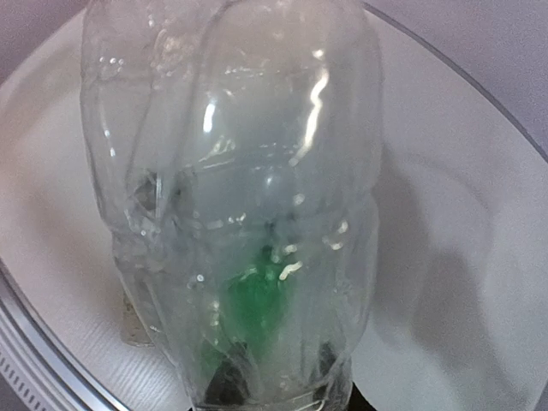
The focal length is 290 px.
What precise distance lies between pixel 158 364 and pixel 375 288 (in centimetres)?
25.6

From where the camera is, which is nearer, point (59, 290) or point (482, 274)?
point (59, 290)

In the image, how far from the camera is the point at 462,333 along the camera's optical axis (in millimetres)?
302

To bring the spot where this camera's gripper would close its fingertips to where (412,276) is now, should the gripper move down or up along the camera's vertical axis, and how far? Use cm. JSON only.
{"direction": "down", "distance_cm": 3.3}

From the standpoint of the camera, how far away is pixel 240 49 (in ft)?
1.090

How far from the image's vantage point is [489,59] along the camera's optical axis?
38.4 centimetres

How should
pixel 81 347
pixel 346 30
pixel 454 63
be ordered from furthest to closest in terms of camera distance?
1. pixel 454 63
2. pixel 346 30
3. pixel 81 347

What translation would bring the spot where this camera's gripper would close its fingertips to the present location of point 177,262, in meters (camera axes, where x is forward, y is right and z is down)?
(0.183, -0.098, 0.005)

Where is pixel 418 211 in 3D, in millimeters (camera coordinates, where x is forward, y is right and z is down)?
(339, 180, 8)

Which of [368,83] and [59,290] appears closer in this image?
[59,290]

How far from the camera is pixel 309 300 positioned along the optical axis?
28.9 centimetres

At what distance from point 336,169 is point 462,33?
372 mm

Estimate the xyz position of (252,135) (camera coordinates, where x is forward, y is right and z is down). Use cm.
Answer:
(32.4, -2.6, -7.8)

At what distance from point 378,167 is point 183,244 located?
0.246m

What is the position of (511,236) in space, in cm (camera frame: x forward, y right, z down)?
(34.4, 36.2, 4.9)

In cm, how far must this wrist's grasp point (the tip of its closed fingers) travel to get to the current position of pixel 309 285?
20.7

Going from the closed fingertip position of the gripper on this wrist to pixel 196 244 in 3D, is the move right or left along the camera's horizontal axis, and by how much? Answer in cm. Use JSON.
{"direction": "left", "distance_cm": 8.1}

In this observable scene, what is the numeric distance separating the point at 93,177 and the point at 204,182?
149 mm

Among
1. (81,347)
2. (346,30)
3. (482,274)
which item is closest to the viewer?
(81,347)

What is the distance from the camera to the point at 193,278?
270 mm

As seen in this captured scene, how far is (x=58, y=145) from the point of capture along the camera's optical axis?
1.053 feet

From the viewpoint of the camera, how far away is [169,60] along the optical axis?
0.316 m

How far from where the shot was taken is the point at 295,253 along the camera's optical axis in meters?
0.300

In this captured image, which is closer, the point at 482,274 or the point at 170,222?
the point at 170,222

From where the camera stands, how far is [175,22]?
32.3 cm

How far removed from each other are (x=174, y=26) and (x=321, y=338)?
0.421 m

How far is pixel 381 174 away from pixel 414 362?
0.238m
